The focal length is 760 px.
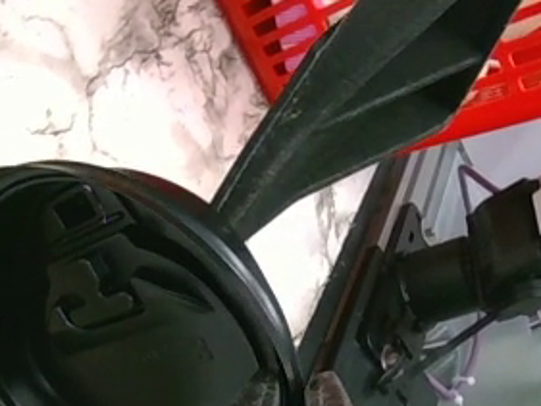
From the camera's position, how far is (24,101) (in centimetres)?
35.7

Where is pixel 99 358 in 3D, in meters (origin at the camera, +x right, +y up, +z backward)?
(-0.039, -0.036, -0.172)

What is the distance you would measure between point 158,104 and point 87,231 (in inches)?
11.20

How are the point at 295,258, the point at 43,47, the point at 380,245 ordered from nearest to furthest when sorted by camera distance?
the point at 43,47 < the point at 295,258 < the point at 380,245

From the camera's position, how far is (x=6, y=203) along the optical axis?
0.162 m

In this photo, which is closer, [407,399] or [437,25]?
[437,25]

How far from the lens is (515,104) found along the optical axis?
0.458 m

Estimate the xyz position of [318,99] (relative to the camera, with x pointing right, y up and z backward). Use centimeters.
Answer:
(1.0, 2.0, -15.0)

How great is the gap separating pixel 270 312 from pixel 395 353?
431 millimetres

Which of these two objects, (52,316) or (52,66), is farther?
(52,66)

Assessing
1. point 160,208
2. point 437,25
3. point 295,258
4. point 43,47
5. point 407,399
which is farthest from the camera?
point 407,399

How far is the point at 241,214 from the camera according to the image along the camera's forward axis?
15.8 cm

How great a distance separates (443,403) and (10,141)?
42.5 centimetres

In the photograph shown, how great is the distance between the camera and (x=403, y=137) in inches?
7.40

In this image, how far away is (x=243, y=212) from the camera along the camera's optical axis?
15.8 centimetres

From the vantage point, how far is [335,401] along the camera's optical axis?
0.398 feet

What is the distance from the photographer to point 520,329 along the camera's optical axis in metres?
0.851

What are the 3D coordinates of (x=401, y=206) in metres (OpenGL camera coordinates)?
(0.116, -0.004, -0.664)

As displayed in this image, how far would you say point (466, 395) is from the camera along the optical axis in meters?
0.659

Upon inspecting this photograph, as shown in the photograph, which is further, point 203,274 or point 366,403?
point 366,403

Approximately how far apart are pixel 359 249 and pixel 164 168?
0.212 meters

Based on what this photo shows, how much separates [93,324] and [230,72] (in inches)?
14.33
